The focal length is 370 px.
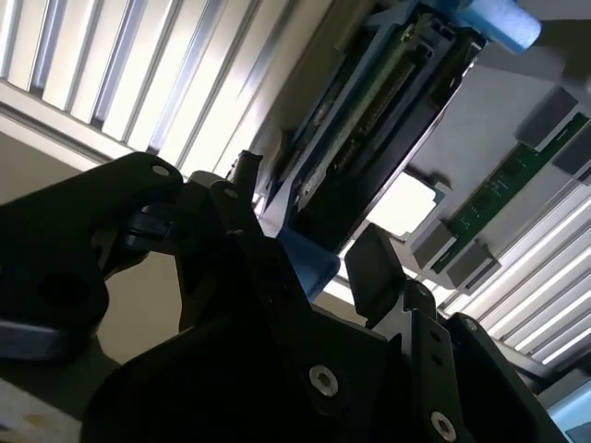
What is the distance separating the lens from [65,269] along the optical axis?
0.063 meters

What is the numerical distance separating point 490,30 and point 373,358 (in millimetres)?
77

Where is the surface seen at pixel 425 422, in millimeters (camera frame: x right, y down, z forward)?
(24, 37, 65)

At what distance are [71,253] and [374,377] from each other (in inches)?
2.64

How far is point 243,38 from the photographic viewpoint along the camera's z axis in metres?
0.226

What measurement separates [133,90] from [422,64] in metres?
0.214

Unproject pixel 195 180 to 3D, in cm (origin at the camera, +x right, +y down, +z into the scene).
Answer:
(-3.2, -1.3, 11.9)

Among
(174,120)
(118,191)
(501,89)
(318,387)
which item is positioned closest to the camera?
(318,387)

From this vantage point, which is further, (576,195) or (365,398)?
(576,195)

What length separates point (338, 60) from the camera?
0.725 feet

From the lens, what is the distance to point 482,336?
109mm

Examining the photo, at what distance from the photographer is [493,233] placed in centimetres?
28.3

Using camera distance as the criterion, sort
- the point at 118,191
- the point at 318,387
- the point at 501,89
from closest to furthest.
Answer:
the point at 318,387 < the point at 118,191 < the point at 501,89

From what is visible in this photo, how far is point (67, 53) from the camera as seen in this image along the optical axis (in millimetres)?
234

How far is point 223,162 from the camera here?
0.880ft

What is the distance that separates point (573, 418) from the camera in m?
0.342

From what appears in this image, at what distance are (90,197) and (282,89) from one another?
0.591 ft

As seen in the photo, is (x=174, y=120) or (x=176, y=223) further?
(x=174, y=120)

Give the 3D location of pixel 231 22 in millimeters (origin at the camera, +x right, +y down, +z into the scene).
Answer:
(-38, -120, 222)

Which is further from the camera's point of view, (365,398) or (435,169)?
(435,169)

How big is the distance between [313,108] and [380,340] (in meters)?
0.173

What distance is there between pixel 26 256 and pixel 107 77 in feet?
0.719

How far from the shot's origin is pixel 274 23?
22.1cm
